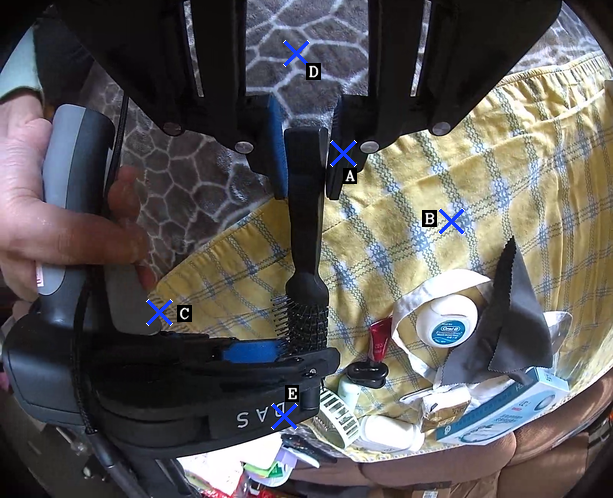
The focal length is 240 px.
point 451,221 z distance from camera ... 12 cm
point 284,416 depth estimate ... 7 cm
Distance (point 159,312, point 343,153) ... 31 cm
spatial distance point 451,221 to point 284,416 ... 13 cm
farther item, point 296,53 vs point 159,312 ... point 159,312
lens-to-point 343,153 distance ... 9 cm
